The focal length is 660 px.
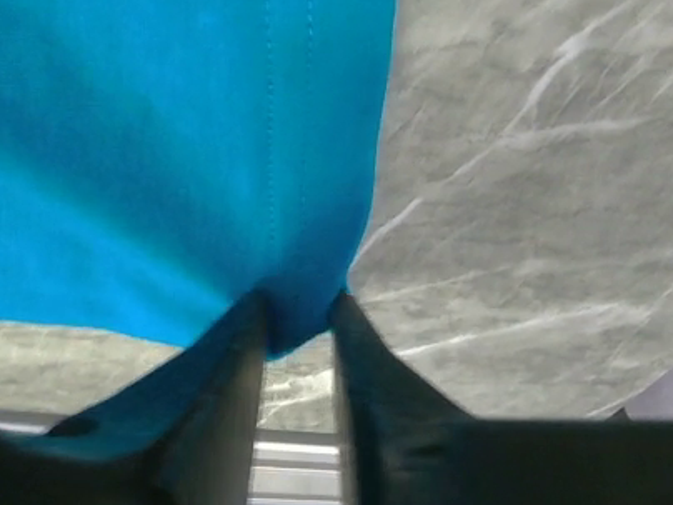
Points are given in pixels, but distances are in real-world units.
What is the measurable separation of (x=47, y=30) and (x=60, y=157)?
0.086ft

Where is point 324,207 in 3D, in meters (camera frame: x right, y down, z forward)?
(-0.003, -0.010, 0.138)

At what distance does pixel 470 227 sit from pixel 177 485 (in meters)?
0.10

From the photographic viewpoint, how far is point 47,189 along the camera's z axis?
0.13 metres

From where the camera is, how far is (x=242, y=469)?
131mm

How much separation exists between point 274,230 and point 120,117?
0.04 m

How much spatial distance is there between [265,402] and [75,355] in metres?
0.06

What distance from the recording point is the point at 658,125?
0.445 feet

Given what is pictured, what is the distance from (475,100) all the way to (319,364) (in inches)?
3.81

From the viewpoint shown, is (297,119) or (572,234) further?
(572,234)

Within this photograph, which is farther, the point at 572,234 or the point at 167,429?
the point at 572,234

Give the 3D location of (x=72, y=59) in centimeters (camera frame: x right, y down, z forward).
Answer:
(-4.4, -3.2, 10.7)

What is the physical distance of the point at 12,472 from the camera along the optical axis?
4.2 cm

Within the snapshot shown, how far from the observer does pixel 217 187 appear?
130 mm

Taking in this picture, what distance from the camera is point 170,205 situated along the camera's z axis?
13.3cm

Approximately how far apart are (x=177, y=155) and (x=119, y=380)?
0.300 ft

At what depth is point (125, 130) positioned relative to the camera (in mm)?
119

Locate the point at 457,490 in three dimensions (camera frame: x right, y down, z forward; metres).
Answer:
(0.007, 0.014, 0.040)

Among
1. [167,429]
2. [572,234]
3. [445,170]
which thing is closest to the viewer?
[167,429]

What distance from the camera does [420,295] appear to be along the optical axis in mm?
173

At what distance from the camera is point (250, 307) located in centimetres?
13.7

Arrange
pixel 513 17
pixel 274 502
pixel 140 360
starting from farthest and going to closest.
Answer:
1. pixel 274 502
2. pixel 140 360
3. pixel 513 17

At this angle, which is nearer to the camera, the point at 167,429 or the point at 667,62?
the point at 167,429
